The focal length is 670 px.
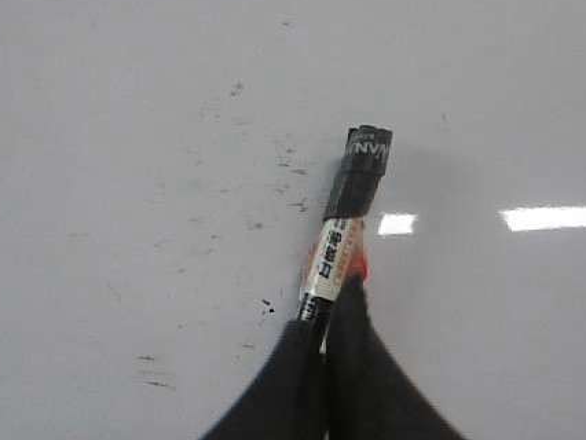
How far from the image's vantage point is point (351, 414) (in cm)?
9.4

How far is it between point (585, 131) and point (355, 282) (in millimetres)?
224

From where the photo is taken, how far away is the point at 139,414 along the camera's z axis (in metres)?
0.325

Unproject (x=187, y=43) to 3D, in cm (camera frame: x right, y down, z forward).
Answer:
(-5.1, -8.7, 33.4)

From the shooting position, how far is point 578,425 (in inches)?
12.30

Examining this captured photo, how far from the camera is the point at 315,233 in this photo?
1.065 ft

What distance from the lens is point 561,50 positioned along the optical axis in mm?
322

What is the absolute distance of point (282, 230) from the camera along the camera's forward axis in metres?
0.325

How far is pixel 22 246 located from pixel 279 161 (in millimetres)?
130

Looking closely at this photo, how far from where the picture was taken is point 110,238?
0.331 metres

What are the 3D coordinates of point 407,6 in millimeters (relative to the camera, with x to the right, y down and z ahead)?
(56, -105, 328)

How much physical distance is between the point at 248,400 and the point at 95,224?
0.838 feet

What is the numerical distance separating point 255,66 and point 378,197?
88 millimetres

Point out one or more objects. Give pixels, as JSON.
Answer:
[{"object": "marker", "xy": [347, 208]}]

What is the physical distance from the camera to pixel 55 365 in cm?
32.9
